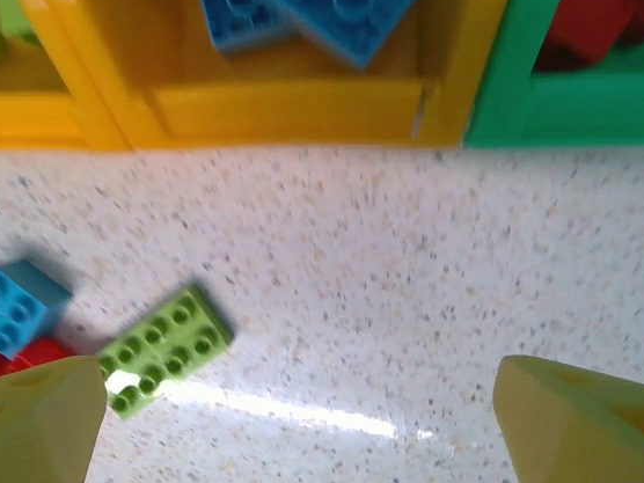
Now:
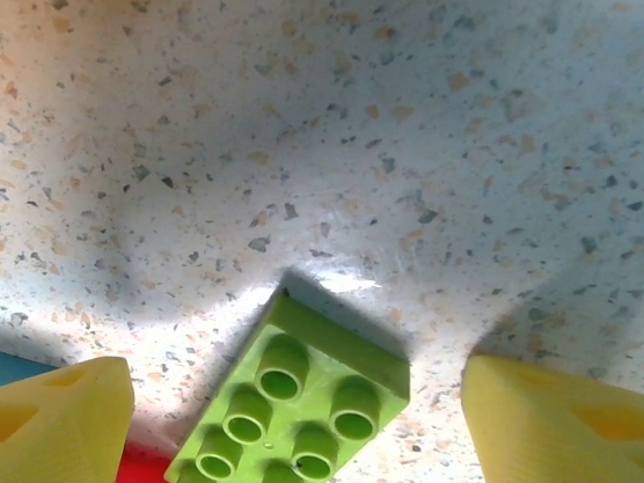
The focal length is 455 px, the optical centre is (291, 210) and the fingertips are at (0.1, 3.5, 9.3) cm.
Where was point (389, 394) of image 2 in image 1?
[224, 342]
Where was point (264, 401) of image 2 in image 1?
[166, 326]
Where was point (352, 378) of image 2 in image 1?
[209, 328]
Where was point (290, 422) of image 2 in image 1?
[172, 344]
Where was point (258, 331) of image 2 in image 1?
[179, 294]
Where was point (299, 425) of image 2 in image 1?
[175, 348]
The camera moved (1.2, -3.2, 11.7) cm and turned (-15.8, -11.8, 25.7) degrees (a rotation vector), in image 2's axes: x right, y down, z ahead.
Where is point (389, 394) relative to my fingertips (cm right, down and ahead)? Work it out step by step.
In image 1: (224, 342)
Lens distortion: small
Corrected for the turn = (224, 342) rotated by (15.8, 11.8, -25.7) degrees = (351, 211)
Shift in y = 211 - 394 = -183 px
Pixels from centre = 211 - 210 = 1 px
Depth = (focal length * move down - pixels from centre * move ahead) / shift = (455 * (-3.2) - 1 * 11.7) / (-183) = (-1456 - 11.7) / (-183) = -1467.7 / (-183) = 8.0 cm
Right of the camera = (x - centre x) * depth / focal length = (389 - 291) * 8.0 / 455 = 1.7 cm
Down from the camera = (y - centre y) * depth / focal length = (394 - 210) * 8.0 / 455 = 3.2 cm
Offset = (right, down, depth) - fingertips = (1.7, 3.2, 8.0) - (0.1, 3.5, 9.3) = (1.6, -0.3, -1.3) cm
Between the fingers? yes
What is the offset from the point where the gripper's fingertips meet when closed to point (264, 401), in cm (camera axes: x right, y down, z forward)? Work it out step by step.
In image 1: (166, 326)
Lens distortion: small
Corrected for the turn = (166, 326) rotated by (15.8, 11.8, -25.7) degrees = (294, 220)
Shift in y = 220 - 401 = -181 px
Pixels from centre = 220 - 210 = 10 px
Depth = (focal length * move down - pixels from centre * move ahead) / shift = (455 * (-3.2) - 10 * 11.7) / (-181) = (-1456 - 117) / (-181) = -1573 / (-181) = 8.7 cm
Right of the camera = (x - centre x) * depth / focal length = (264 - 291) * 8.7 / 455 = -0.5 cm
Down from the camera = (y - centre y) * depth / focal length = (401 - 210) * 8.7 / 455 = 3.7 cm
Offset = (right, down, depth) - fingertips = (-0.5, 3.7, 8.7) - (0.1, 3.5, 9.3) = (-0.6, 0.2, -0.6) cm
Between the fingers? yes
